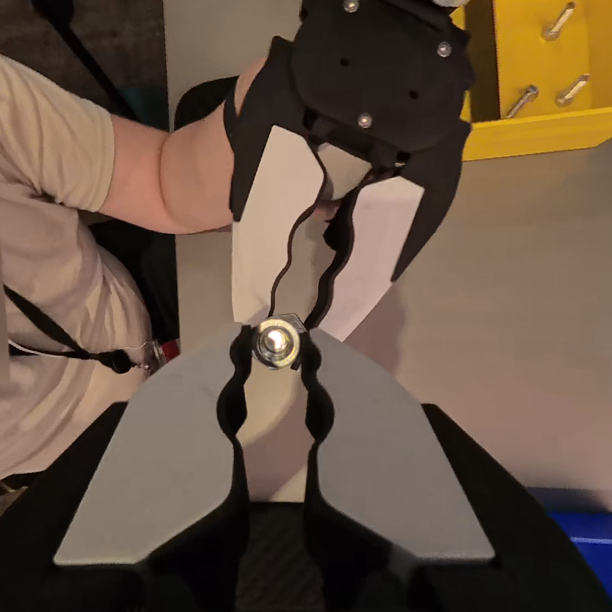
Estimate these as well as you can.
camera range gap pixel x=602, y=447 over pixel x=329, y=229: 26 centimetres
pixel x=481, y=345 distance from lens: 49 centimetres
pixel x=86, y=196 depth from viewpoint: 41 centimetres
